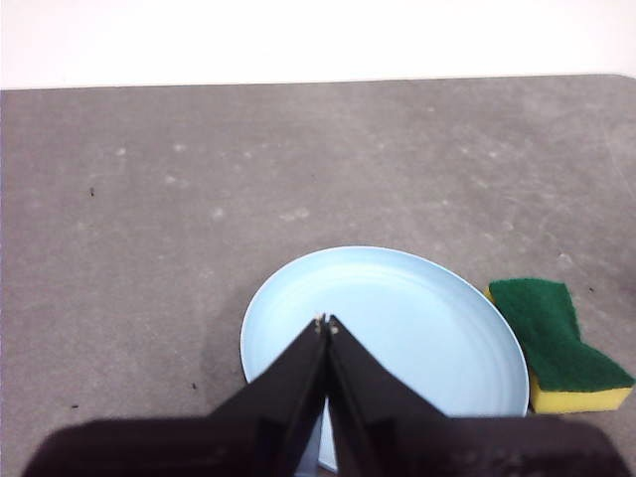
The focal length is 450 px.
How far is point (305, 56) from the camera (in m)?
0.739
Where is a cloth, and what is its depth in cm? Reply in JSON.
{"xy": [552, 339], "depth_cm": 33.4}
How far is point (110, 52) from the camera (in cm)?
64.2
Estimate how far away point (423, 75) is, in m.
0.836
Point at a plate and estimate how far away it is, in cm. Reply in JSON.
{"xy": [417, 329], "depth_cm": 36.1}
